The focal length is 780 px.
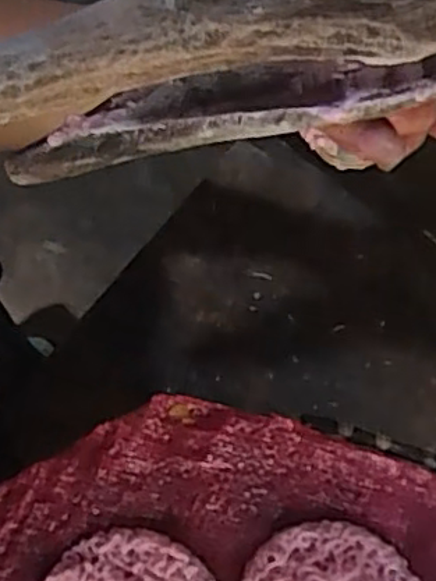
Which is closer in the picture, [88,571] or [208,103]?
[208,103]

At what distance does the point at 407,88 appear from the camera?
25.6 cm

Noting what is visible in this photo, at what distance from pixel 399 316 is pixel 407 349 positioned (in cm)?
2.3

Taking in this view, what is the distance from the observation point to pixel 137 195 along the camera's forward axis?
1346 mm

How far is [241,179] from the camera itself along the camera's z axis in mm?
611

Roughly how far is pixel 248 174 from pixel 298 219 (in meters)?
0.052

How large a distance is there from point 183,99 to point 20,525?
0.657 feet

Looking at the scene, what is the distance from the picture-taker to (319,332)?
1.962ft

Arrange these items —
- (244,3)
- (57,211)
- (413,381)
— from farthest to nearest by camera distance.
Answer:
(57,211) → (413,381) → (244,3)

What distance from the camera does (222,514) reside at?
1.191 feet

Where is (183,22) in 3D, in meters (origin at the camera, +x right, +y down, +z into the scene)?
(-0.010, -0.081, 0.227)

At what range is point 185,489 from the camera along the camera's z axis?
1.185 feet

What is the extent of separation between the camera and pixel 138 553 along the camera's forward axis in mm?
352

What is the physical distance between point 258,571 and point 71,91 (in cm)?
22.4

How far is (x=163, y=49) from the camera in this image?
0.229m

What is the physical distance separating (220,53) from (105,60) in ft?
0.116

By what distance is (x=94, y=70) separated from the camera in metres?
0.229

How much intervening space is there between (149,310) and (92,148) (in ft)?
1.116

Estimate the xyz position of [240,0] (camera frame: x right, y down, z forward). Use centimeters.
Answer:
(0.7, -8.8, 22.8)

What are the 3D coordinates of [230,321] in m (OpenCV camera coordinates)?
(0.009, 0.021, 0.594)

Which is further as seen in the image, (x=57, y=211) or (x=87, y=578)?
(x=57, y=211)

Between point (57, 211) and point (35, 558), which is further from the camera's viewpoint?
point (57, 211)

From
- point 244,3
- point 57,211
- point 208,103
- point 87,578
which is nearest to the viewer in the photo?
point 244,3
